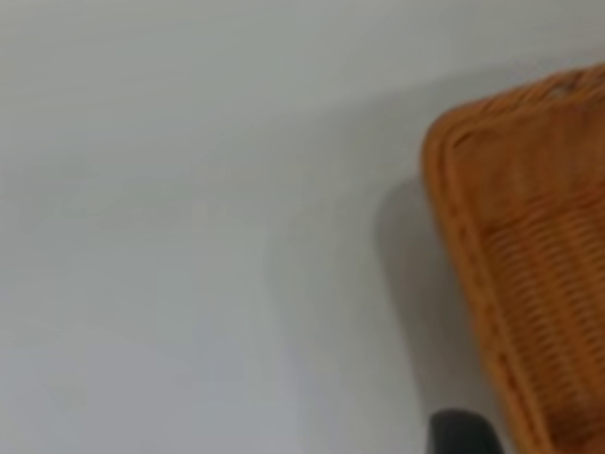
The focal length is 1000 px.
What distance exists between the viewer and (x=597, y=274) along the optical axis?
21.03 inches

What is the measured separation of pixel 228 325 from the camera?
0.522 m

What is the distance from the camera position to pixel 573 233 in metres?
0.544

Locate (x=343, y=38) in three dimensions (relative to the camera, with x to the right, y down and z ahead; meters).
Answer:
(0.024, -0.112, 0.600)

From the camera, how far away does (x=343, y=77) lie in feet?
1.934

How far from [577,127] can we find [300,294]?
0.546 ft

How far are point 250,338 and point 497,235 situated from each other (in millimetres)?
144

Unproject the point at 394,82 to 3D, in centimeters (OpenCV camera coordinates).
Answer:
(5.4, -8.5, 59.2)

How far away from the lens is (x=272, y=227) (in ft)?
1.794

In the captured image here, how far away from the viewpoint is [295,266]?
53.9 cm

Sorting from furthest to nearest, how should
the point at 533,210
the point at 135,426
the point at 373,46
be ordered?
the point at 373,46 > the point at 533,210 > the point at 135,426

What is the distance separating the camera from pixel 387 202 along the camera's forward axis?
559mm

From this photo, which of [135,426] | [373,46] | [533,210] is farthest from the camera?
[373,46]

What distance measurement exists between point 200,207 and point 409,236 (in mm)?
115

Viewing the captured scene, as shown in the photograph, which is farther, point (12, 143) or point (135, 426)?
point (12, 143)

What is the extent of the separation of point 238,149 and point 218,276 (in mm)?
77

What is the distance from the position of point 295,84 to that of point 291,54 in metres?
0.020

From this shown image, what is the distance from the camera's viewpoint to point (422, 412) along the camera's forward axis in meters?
0.512

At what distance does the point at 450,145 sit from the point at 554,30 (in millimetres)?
191

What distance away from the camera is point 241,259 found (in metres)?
0.537

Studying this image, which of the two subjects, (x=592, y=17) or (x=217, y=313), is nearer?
(x=217, y=313)

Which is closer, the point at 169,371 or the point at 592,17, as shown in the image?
the point at 169,371

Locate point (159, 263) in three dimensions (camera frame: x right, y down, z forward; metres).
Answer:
(-0.076, 0.019, 0.532)
